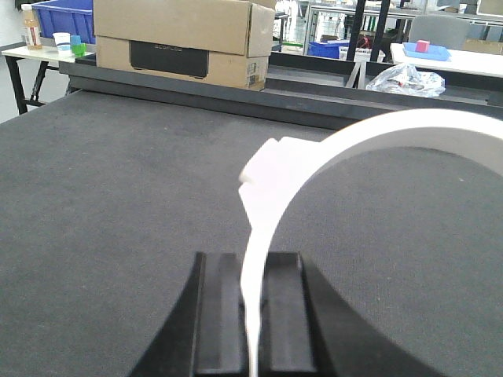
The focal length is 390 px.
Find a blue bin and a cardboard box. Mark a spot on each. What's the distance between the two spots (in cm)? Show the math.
Blue bin: pixel (60, 16), depth ≈ 173.0 cm
Cardboard box: pixel (203, 41), depth ≈ 104.5 cm
Difference across the image ≈ 79.1 cm
Depth difference = 173.0 - 104.5 = 68.5 cm
Straight-line distance = √(difference across the image² + depth difference²) = √(79.1² + 68.5²) = 104.6 cm
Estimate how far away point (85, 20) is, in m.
1.708
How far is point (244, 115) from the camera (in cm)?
108.0
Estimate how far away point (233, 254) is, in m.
0.109
